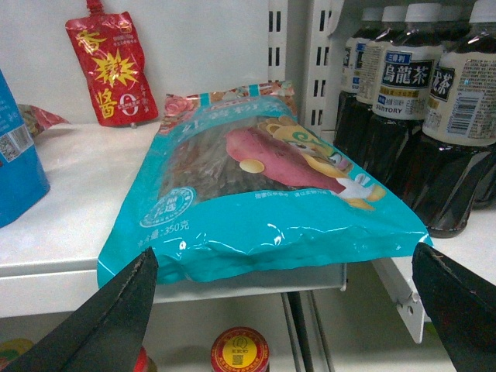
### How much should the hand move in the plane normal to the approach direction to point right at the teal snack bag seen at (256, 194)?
It's 0.8 cm to the left and 3.6 cm down in the gripper's frame.

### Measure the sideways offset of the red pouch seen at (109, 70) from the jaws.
It's 21.2 cm to the left.

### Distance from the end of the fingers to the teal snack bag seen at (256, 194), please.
About 11.1 cm straight-line.

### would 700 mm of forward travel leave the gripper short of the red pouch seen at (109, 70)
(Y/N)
N

